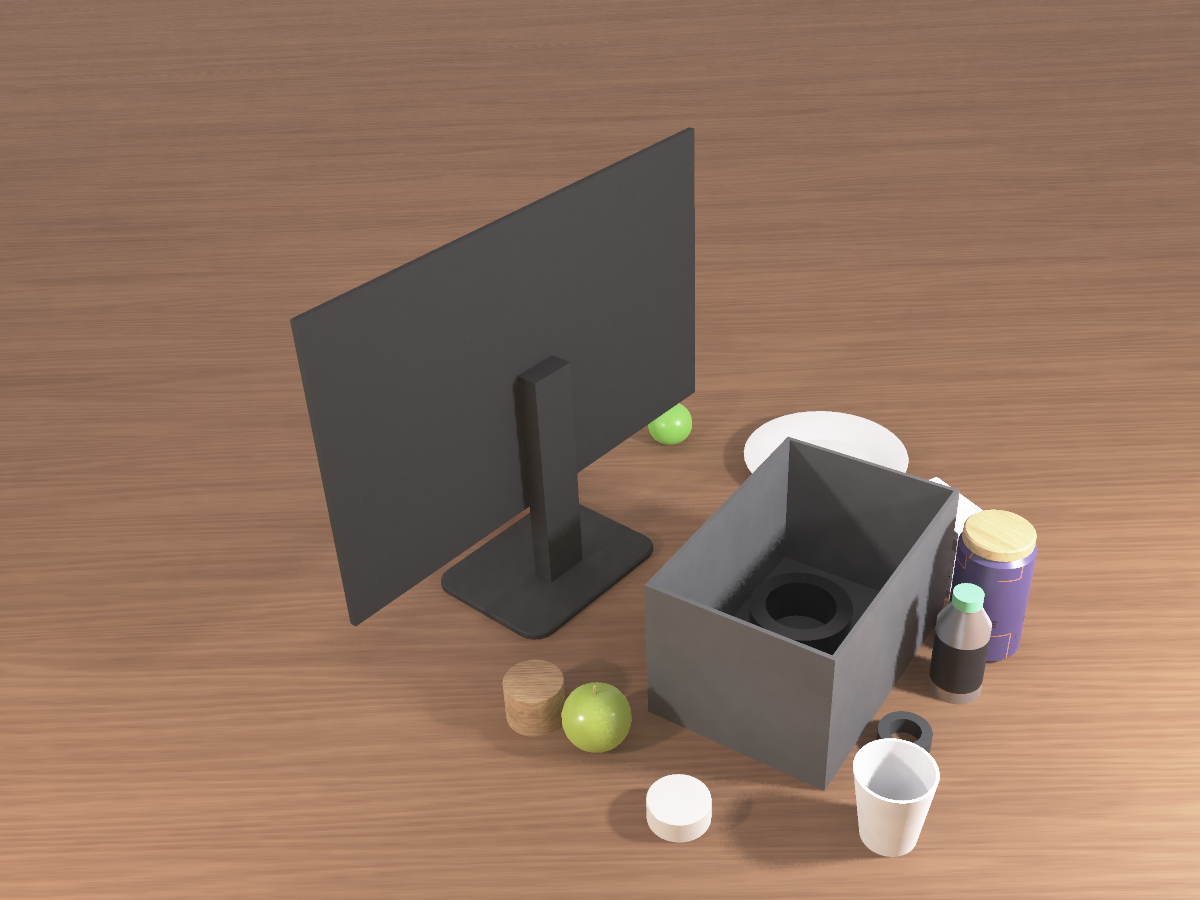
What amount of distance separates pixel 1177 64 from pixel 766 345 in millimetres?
1627

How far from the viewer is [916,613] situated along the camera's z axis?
4.384ft

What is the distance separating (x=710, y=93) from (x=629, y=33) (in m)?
0.521

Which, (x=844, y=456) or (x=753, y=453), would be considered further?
(x=753, y=453)

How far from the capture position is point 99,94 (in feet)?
10.135

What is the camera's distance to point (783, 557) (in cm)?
152.4

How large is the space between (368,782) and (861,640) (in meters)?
0.500

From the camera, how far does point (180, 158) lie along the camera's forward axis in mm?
2711

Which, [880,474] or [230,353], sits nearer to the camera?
[880,474]

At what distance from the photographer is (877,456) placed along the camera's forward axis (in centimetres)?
168.1

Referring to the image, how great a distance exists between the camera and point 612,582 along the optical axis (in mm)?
1492

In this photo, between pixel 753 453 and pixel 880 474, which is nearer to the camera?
pixel 880 474

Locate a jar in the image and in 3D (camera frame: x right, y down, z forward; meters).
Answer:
[998, 572], at (0.402, 0.123, 1.295)

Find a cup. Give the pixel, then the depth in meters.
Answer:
(893,780), 1.190 meters

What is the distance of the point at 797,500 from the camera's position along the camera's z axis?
1.470 meters

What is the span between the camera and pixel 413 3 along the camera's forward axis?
3.651 metres

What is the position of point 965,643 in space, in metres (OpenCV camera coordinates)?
(0.362, 0.192, 1.274)

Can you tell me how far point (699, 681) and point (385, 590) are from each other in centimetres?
33.2

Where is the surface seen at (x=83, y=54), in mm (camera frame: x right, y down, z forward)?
(-1355, -1037, 3371)
